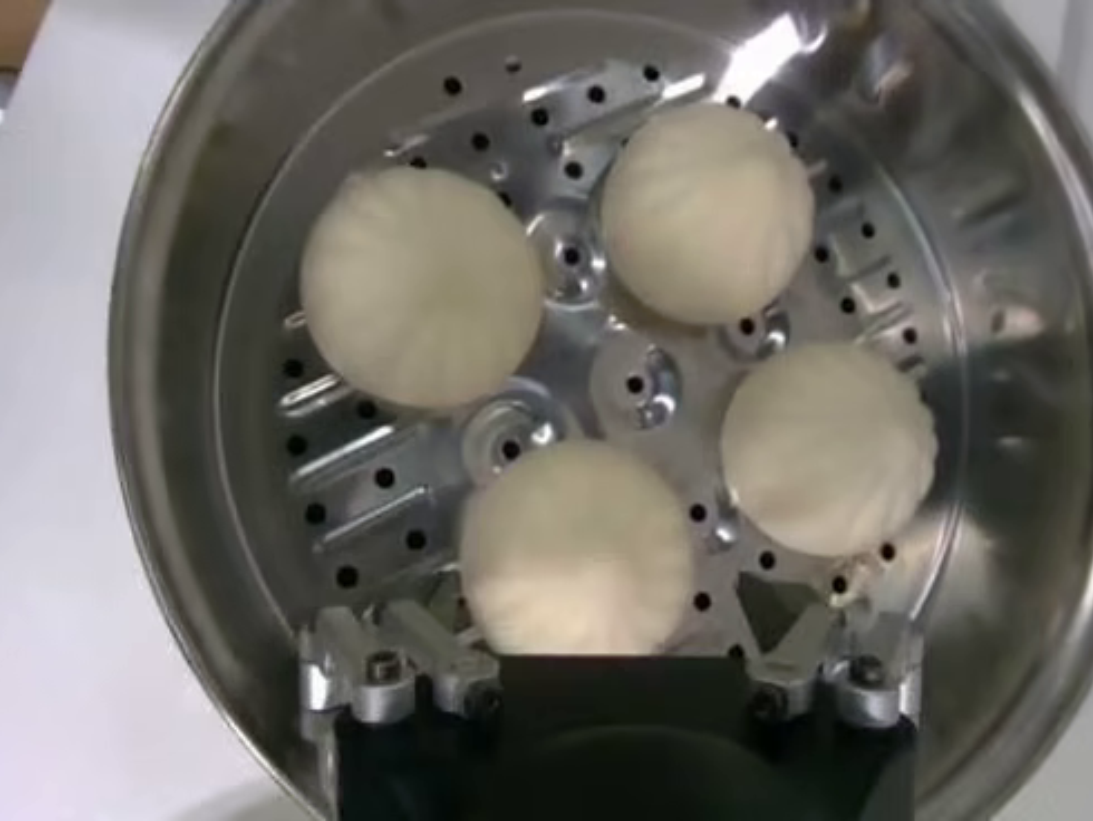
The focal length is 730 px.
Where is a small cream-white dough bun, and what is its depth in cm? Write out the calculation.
Pixel: (420, 273)
Edge pixels: (302, 287), (540, 287)
Apparent span = 540 - 302 = 238 px
Real span ≈ 7.0 cm
Depth = focal length * real span / apparent span = 730 * 7.0 / 238 = 21.5 cm
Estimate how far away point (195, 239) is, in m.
0.192
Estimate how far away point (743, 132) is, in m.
0.235
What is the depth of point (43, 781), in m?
0.337
